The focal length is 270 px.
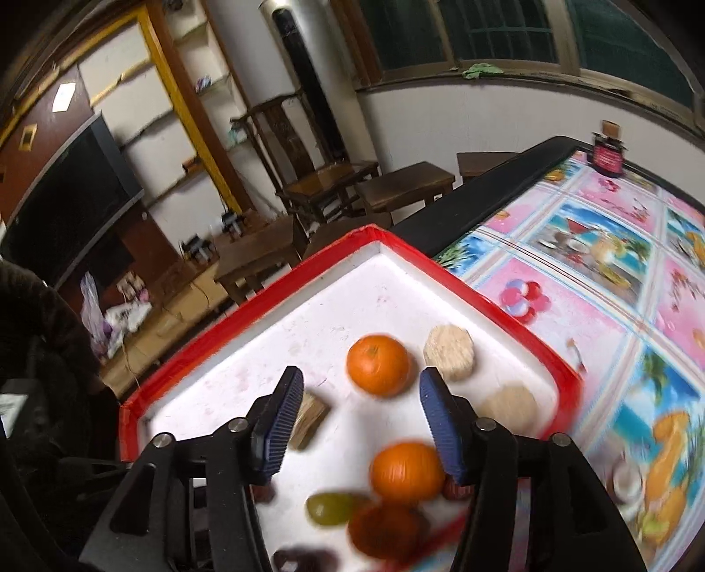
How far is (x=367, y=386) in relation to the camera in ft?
0.468

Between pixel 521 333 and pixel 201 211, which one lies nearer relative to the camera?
pixel 521 333

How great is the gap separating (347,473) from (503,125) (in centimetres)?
142.4

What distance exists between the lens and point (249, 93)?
47.79 inches

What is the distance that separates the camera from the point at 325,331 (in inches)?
8.01

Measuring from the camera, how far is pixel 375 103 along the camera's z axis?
4.831ft

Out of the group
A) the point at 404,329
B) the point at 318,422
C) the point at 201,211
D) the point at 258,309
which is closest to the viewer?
the point at 318,422

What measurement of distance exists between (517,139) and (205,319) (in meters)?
2.008

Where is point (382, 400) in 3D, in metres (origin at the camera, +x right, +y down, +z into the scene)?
(0.014, 0.059, 0.157)

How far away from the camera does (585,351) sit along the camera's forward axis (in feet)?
0.445

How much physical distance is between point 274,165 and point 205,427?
1.544 m

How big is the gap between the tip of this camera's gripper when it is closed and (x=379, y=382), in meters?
0.015

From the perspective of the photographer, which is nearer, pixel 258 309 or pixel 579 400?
pixel 579 400

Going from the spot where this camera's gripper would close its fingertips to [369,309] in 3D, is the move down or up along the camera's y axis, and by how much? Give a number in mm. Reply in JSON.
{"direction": "up", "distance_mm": 31}

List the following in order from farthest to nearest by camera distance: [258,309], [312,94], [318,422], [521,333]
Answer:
[312,94], [258,309], [318,422], [521,333]

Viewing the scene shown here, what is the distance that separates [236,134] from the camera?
4.475 feet

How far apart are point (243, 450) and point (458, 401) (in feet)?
0.246

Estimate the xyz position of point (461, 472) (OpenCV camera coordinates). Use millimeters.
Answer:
(29, 48, 62)

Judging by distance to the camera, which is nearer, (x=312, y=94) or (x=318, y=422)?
(x=318, y=422)

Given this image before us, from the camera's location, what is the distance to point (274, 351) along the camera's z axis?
0.204 m

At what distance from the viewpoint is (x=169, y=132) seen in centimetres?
116.3

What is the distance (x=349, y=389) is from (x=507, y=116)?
1.360 metres

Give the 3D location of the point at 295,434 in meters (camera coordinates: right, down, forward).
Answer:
(-0.037, 0.077, 0.142)

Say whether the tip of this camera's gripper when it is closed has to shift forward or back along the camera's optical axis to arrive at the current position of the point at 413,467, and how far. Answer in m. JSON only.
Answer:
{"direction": "back", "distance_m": 0.029}

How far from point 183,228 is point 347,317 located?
189.3 centimetres

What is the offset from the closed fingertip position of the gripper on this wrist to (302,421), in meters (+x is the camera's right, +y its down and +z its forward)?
(-0.034, 0.032, 0.014)

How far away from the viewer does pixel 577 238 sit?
0.201m
